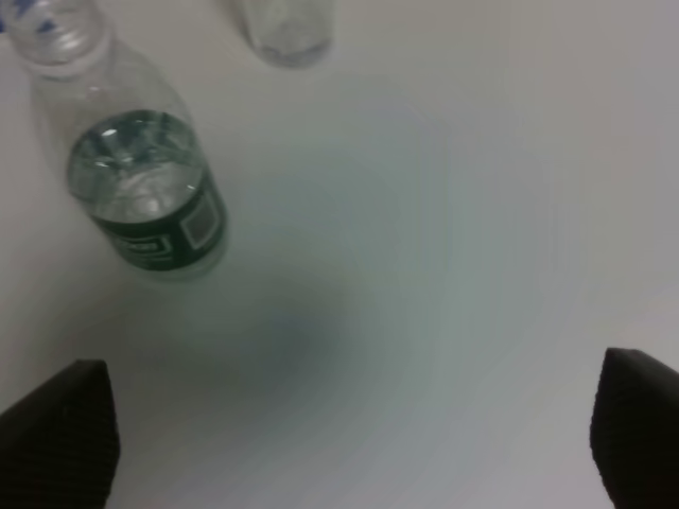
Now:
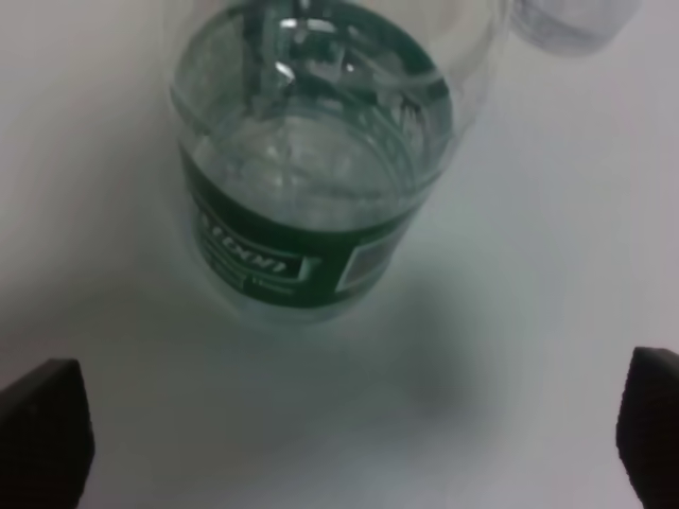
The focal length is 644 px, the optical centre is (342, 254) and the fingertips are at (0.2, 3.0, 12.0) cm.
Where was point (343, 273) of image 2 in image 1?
[187, 237]
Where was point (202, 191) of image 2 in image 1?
[107, 228]
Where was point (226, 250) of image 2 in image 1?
[128, 249]
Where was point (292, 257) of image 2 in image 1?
[154, 238]
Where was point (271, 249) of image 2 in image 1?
[142, 239]
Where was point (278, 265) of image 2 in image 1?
[153, 245]
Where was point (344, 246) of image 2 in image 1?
[175, 222]
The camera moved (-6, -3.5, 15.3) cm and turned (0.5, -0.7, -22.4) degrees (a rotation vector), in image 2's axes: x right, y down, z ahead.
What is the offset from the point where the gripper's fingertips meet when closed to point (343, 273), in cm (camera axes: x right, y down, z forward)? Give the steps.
In image 1: (187, 237)
Lens distortion: small
Without the rotation = (187, 237) rotated by (-0.5, 0.7, 22.4) degrees = (212, 186)
Disparity in x = 212 − 343 = -131 px
Pixels from centre = 212 − 342 = -130 px
Depth = (focal length × move right − pixels from centre × move ahead) ÷ disparity = (644 × (-6) − (-130) × 15.3) ÷ (-131) = (-3864 − (-1989)) ÷ (-131) = -1875 ÷ (-131) = 14.3 cm
Right of the camera = (x − centre x) × depth ÷ focal length = (343 − 342) × 14.3 ÷ 644 = 0.0 cm
Down from the camera = (y − centre y) × depth ÷ focal length = (273 − 254) × 14.3 ÷ 644 = 0.4 cm
Offset = (right, down, depth) − fingertips = (0.0, 0.4, 14.3) − (0.2, 3.0, 12.0) = (-0.2, -2.6, 2.3) cm
Is that point where the fingertips would close? no
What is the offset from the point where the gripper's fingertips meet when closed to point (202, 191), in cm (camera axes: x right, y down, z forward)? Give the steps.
In image 1: (107, 228)
Lens distortion: too large to triangulate
Depth ≈ 13.0 cm
Right of the camera = (x − centre x) × depth ÷ focal length = (202 − 342) × 13.0 ÷ 644 = -2.8 cm
Down from the camera = (y − centre y) × depth ÷ focal length = (191 − 254) × 13.0 ÷ 644 = -1.3 cm
Offset = (right, down, depth) − fingertips = (-2.8, -1.3, 13.0) − (0.2, 3.0, 12.0) = (-3.0, -4.3, 1.0) cm
Is that point where the fingertips would close? no
